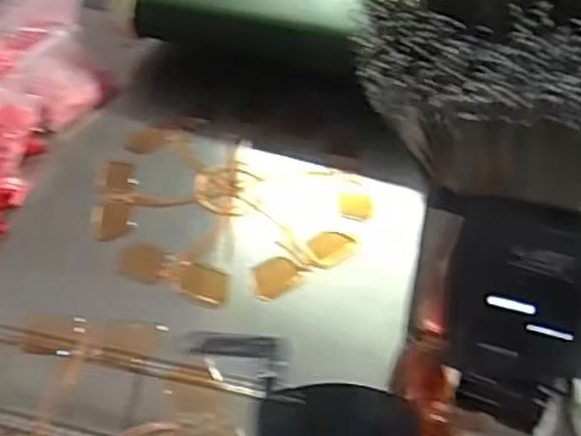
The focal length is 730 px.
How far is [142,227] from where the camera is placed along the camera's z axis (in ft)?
2.68

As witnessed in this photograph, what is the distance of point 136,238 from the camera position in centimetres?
80.1

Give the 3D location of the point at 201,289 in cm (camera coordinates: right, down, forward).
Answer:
(-9.1, 7.3, 75.0)

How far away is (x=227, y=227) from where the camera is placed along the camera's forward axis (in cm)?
82.0

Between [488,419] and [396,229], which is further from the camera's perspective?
[396,229]

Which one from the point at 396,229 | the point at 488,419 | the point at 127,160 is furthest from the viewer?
the point at 127,160

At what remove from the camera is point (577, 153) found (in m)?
0.50

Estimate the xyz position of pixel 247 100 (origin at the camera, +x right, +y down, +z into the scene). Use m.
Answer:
(-0.058, -0.158, 0.967)

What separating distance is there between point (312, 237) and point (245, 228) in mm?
76

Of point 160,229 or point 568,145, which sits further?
point 160,229

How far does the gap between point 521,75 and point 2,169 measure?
0.63 meters

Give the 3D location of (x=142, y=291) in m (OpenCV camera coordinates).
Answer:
(-0.153, 0.075, 0.752)

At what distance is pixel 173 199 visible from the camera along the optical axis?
84.5 cm

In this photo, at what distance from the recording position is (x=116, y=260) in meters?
0.77

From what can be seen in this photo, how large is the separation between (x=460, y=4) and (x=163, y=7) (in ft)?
1.83

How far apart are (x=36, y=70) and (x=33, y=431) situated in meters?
0.54

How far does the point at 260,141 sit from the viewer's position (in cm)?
96.6

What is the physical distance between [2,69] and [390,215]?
54.6 cm

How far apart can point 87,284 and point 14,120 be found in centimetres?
25.9

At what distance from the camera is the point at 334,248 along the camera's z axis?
79.6 centimetres

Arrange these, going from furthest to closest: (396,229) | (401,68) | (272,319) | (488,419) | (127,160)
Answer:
1. (127,160)
2. (396,229)
3. (272,319)
4. (488,419)
5. (401,68)

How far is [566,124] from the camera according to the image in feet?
1.52

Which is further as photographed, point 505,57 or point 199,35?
point 199,35
